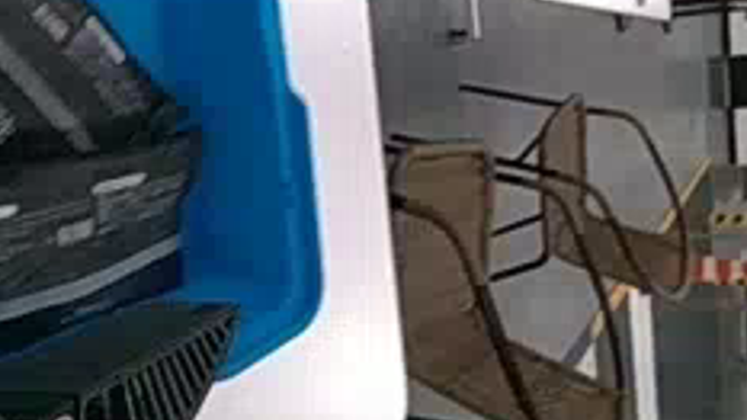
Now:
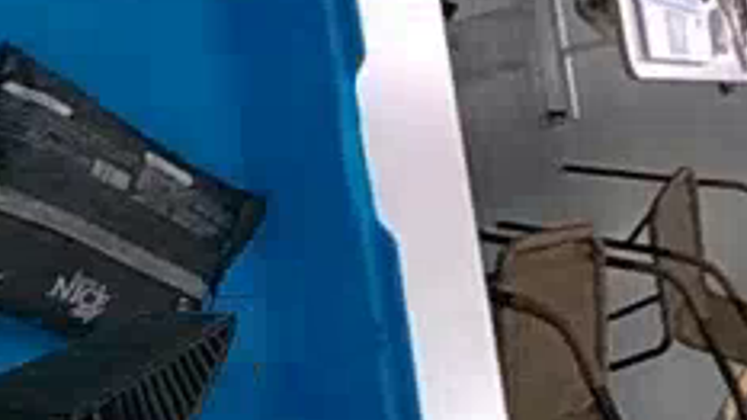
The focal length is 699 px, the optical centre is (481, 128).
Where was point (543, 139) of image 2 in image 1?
[444, 57]
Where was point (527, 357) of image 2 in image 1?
[418, 258]
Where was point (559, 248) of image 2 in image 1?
[453, 160]
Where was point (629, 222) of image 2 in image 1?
[520, 143]
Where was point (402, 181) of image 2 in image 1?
[311, 63]
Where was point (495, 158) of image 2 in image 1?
[394, 72]
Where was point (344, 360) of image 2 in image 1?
[253, 214]
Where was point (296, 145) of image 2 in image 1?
[214, 10]
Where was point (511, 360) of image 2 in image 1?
[399, 262]
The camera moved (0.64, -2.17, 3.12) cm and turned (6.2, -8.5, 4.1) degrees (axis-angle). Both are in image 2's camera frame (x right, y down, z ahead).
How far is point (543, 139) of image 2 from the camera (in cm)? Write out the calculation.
Same point in image 1: (444, 57)
Lens distortion: small
Corrected for the turn = (444, 57) rotated by (-6.2, 8.5, -4.1) degrees = (546, 132)
Parallax in y = 132 − 139 = -7 px, too small to triangulate
Depth ≈ 223.6 cm
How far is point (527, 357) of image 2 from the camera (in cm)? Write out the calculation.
Same point in image 1: (418, 258)
Lens distortion: small
Corrected for the turn = (418, 258) rotated by (-6.2, 8.5, -4.1) degrees = (534, 339)
Parallax in y = 339 − 357 = -18 px
Pixels from centre = 339 − 128 = 211 px
Depth = (focal length × move down − pixels from centre × move ahead) / parallax = (699 × (-2.17) − 211 × 3.12) / (-18) = (-1516.83 − 658.32) / (-18) = -2175.15 / (-18) = 120.8 cm
